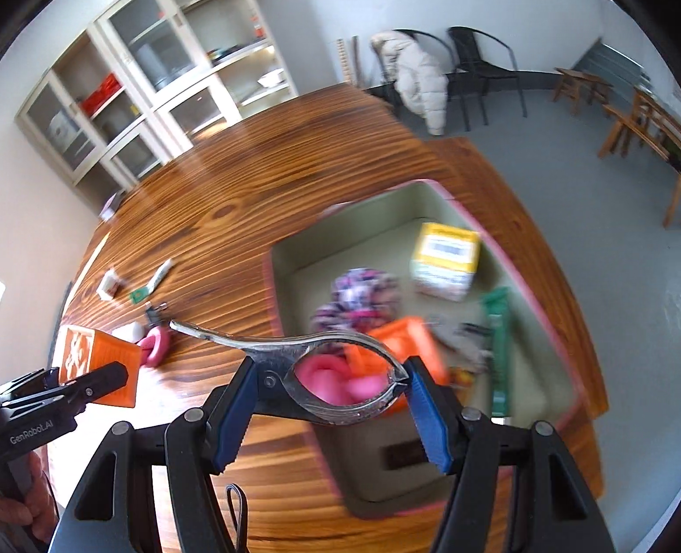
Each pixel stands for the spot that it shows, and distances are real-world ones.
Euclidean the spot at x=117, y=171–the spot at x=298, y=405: 199 centimeters.
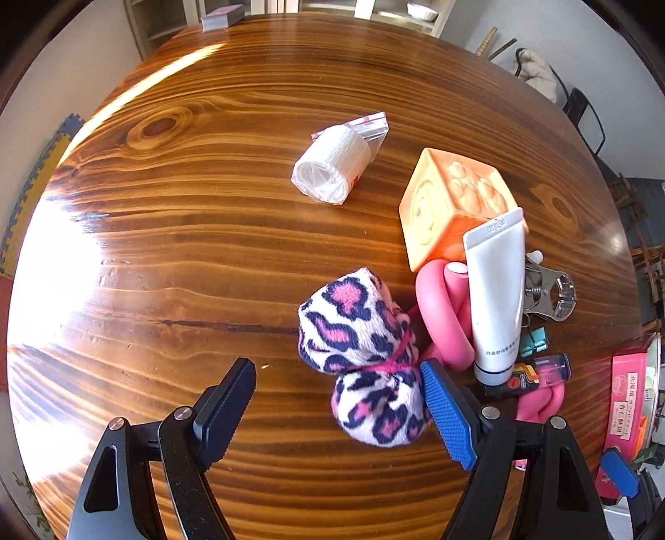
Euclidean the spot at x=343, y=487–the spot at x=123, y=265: 20 centimeters.
